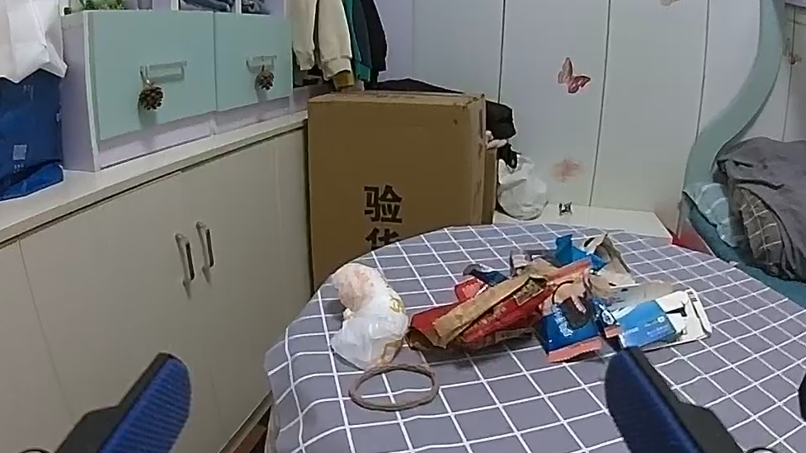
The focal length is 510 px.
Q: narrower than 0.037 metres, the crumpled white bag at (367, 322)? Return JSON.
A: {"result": false}
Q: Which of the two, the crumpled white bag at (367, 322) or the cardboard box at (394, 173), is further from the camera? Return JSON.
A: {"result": "cardboard box"}
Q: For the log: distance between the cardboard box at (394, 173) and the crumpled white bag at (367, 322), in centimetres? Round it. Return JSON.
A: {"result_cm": 93}
